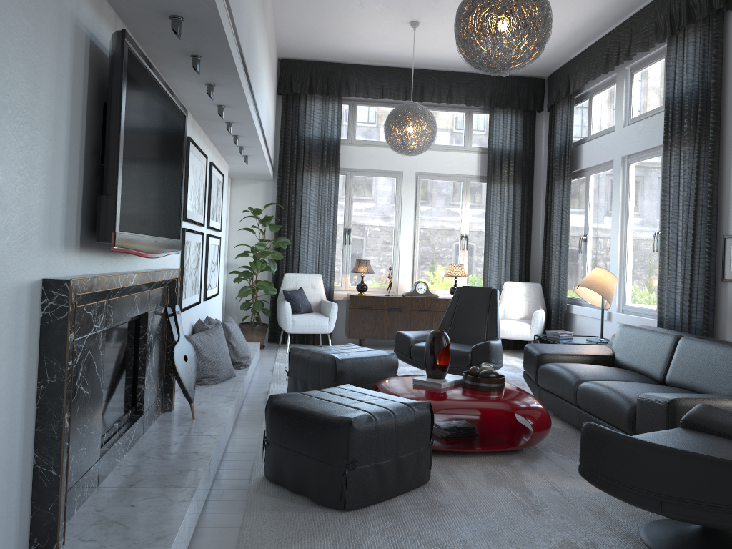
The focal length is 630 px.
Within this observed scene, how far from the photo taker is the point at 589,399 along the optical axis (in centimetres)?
363

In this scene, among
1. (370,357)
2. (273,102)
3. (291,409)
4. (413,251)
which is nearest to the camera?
(291,409)

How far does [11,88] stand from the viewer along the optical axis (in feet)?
5.06

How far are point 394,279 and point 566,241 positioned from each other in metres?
2.01

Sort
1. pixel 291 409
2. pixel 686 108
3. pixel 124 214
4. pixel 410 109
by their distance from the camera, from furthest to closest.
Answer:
pixel 410 109 → pixel 686 108 → pixel 291 409 → pixel 124 214

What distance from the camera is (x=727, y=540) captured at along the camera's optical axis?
224 centimetres

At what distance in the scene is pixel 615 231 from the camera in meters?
6.07

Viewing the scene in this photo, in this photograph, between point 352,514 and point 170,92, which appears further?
point 170,92

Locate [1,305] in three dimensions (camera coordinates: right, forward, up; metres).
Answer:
(-0.89, 1.54, -0.14)

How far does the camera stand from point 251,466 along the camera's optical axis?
3027 millimetres

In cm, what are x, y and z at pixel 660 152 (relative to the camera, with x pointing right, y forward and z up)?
(252, 542, 83)

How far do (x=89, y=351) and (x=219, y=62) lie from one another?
1465mm

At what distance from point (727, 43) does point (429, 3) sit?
2410mm

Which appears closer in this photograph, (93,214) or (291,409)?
(93,214)

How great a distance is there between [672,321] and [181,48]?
4088mm

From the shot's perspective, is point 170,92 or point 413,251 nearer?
point 170,92

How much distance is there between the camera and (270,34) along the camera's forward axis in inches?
223

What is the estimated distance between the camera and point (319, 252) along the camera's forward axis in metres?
7.30

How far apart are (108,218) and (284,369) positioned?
12.2 ft

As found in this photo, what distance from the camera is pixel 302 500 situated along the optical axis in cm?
262

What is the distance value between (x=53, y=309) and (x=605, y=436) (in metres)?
1.85

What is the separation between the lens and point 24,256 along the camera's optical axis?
1.66 m

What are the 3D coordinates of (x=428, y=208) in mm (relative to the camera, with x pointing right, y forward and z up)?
(755, 7650, 492)
